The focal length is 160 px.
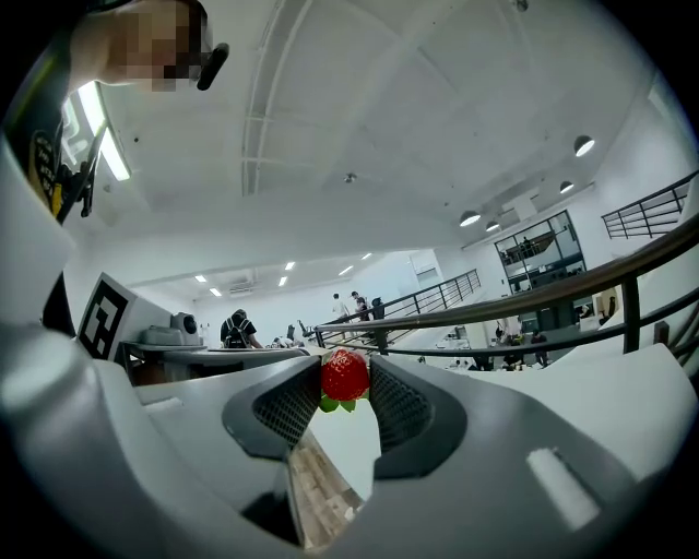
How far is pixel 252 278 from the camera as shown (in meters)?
6.658

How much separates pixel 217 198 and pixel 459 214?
724.3 cm

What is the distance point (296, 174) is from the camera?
8.437 ft

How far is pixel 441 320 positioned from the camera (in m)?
0.761

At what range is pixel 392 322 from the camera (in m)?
1.073

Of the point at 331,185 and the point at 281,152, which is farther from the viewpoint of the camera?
the point at 331,185

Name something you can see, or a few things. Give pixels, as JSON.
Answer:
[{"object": "red strawberry", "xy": [344, 376]}]

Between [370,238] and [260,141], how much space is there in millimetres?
2697

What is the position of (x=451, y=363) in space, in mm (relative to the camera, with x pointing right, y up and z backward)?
(3103, -2596, -4126)

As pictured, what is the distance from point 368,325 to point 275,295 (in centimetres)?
719.5

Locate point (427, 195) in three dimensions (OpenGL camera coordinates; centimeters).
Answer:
(226.2, 228.7, -414.7)

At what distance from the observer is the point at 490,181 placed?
3719 millimetres

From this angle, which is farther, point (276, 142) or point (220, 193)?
point (220, 193)

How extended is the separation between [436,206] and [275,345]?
790.7 centimetres

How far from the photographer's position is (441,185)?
3.767m

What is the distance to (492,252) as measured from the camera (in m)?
5.969

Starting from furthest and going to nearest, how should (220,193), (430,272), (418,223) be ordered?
(430,272)
(418,223)
(220,193)

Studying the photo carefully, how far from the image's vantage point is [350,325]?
1.565m
